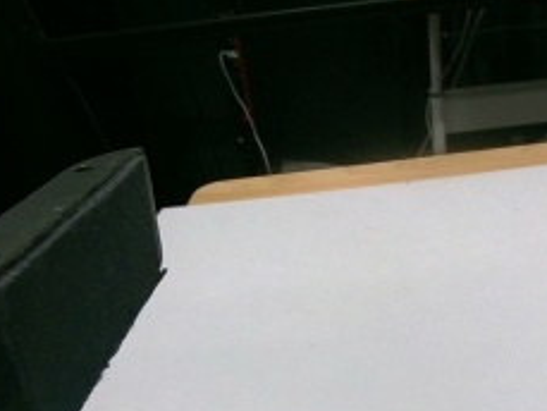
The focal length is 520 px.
quick q: the surface at (x=242, y=108) under 5 m from the cam? Reply YES or NO.
Answer:
YES
Does the surface at (x=440, y=118) appear closer to the camera than the surface at (x=369, y=273) in this picture? Reply YES or NO.
Answer:
NO
Distance, the surface at (x=440, y=118) to the surface at (x=268, y=5)? Answer in meters. Round it. Answer in a sentence.
Answer:
I'd say 0.9 m.
Depth of the surface at (x=509, y=185) from the viewer? Answer in meters. Round it. Answer in a sentence.
Answer:
I'd say 0.4 m.
Could you figure out which of the surface at (x=268, y=5) and the surface at (x=39, y=266) is farther away? Answer in a sentence.
Answer:
That's the surface at (x=268, y=5).
Calculate the distance from the surface at (x=84, y=139) to the surface at (x=39, y=266). Answer in meters. Round it. Tell me briefly.
Answer:
1.5 m or so.
So how far away from us is the surface at (x=84, y=139) in this picture? Answer in meters. Round it. Tell me briefly.
Answer:
Close to 1.5 m.
Checking: how far is the surface at (x=242, y=108) from the surface at (x=509, y=185)? Answer in meters. Round it. Tell me briefly.
Answer:
Around 1.9 m.
